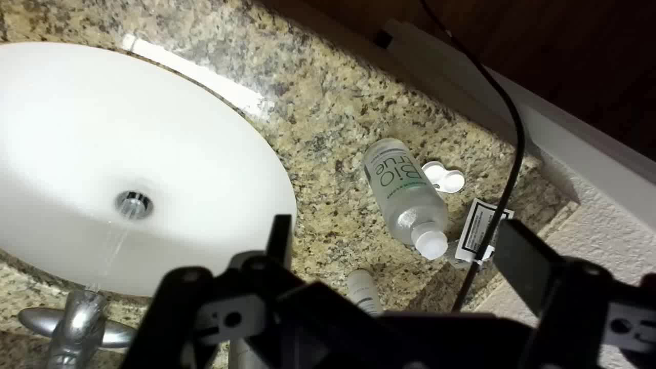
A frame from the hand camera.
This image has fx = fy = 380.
(1) Hey, how wide's the white bottle at (413,206)?
Solution: 55 mm
(2) I want to know how far the tap is from the camera.
Solution: 443 mm
